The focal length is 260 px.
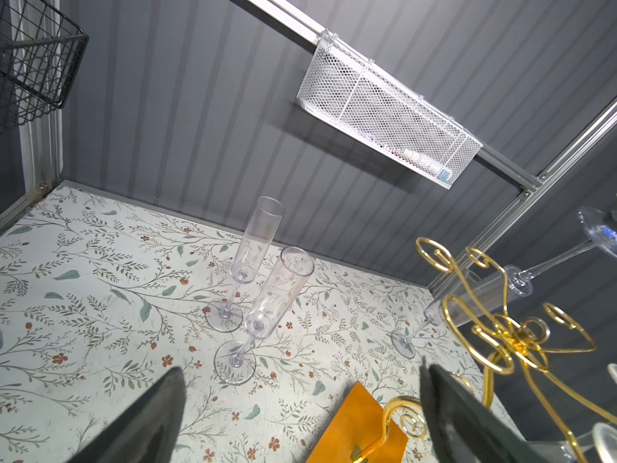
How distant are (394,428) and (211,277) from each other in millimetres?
438

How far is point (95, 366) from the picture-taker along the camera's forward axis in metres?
0.345

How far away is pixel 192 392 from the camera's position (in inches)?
14.82

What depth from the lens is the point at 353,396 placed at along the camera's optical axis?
1.560 ft

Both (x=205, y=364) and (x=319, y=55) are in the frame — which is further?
(x=319, y=55)

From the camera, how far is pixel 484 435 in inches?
2.43

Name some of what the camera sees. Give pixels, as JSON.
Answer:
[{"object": "wine glass", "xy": [558, 261]}]

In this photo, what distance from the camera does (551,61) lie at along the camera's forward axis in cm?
60.3

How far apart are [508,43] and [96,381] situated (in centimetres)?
93.3

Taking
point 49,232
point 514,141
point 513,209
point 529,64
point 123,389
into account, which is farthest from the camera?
point 513,209

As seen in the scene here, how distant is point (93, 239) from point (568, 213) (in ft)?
3.791

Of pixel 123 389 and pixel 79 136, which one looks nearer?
pixel 123 389

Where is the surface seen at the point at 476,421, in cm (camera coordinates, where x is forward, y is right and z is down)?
(6.5, 4.2, 4.4)

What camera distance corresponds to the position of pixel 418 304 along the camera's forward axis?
0.863 m

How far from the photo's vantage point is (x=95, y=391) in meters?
0.327

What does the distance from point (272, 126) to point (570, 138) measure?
82.4 cm

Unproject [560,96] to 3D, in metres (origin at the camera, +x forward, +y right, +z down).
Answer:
(0.656, 0.625, -0.315)

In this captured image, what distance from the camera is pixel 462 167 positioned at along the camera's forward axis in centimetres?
60.2
